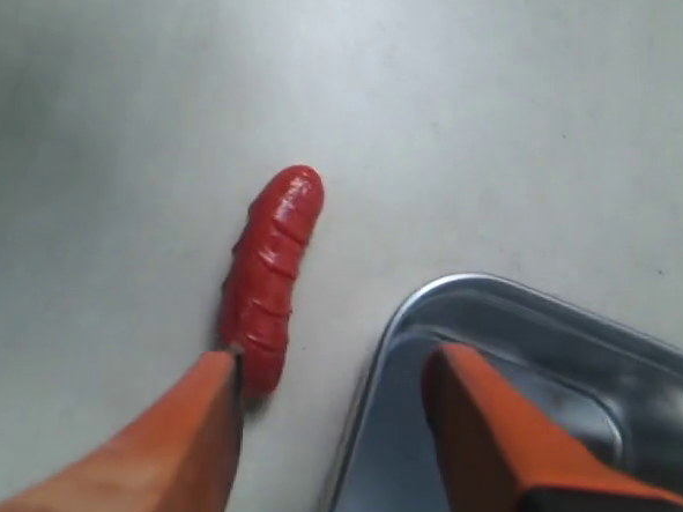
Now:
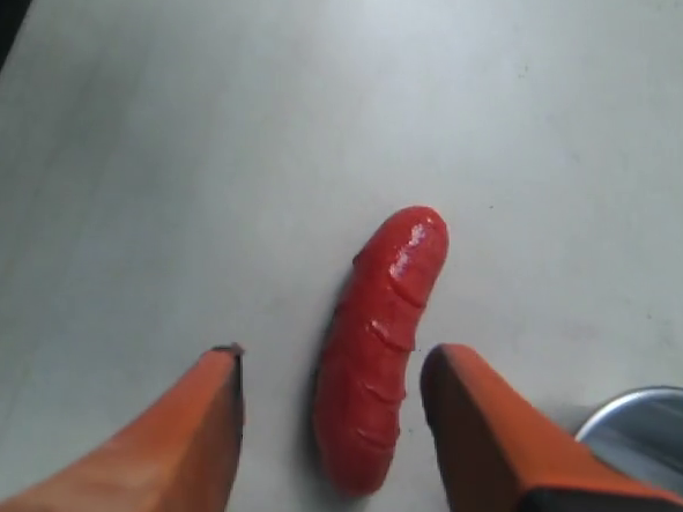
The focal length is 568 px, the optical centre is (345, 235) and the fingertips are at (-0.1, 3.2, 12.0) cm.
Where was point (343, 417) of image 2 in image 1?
[237, 327]
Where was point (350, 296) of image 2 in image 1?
[244, 237]
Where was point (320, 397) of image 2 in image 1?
[220, 314]
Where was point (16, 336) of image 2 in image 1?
out of view
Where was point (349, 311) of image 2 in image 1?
[243, 248]
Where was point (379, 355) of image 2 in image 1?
[265, 277]
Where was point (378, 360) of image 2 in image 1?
[264, 281]
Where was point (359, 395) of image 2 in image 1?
[249, 309]
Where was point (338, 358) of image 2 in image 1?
[233, 284]
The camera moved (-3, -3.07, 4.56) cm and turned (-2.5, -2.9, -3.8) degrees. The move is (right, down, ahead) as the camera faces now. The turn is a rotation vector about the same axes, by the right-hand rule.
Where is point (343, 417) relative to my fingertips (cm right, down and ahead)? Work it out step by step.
In image 1: (237, 327)
Lens distortion: small
Corrected for the turn = (237, 327) rotated by (2.5, 2.9, 3.8) degrees = (262, 295)
Disparity in y = 295 − 417 = -122 px
Pixels from centre = 295 − 235 = 60 px
Depth = (focal length × move down − pixels from centre × move ahead) / disparity = (568 × (-3.07) − 60 × 4.56) / (-122) = (-1743.76 − 273.6) / (-122) = -2017.36 / (-122) = 16.5 cm
Right of the camera = (x − centre x) × depth / focal length = (343 − 345) × 16.5 / 568 = -0.1 cm
Down from the camera = (y − centre y) × depth / focal length = (417 − 235) × 16.5 / 568 = 5.3 cm
From the fingertips = (right, down, depth) − fingertips = (-0.1, 5.3, 16.5) − (-0.1, 3.2, 12.0) = (0.0, 2.1, 4.5) cm
If I closed now, would that point be between the fingertips? no
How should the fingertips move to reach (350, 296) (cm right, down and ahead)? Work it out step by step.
In image 1: (244, 237)
Lens distortion: small
Corrected for the turn = (244, 237) rotated by (2.5, 2.9, 3.8) degrees = (274, 207)
Disparity in y = 207 − 296 = -89 px
Pixels from centre = 207 − 235 = -28 px
Depth = (focal length × move down − pixels from centre × move ahead) / disparity = (568 × (-3.07) − (-28) × 4.56) / (-89) = (-1743.76 − (-127.68)) / (-89) = -1616.08 / (-89) = 18.2 cm
Right of the camera = (x − centre x) × depth / focal length = (350 − 345) × 18.2 / 568 = 0.2 cm
Down from the camera = (y − centre y) × depth / focal length = (296 − 235) × 18.2 / 568 = 2.0 cm
From the fingertips = (right, down, depth) − fingertips = (0.2, 2.0, 18.2) − (-0.1, 3.2, 12.0) = (0.3, -1.2, 6.2) cm
If I closed now, would that point be between the fingertips? no
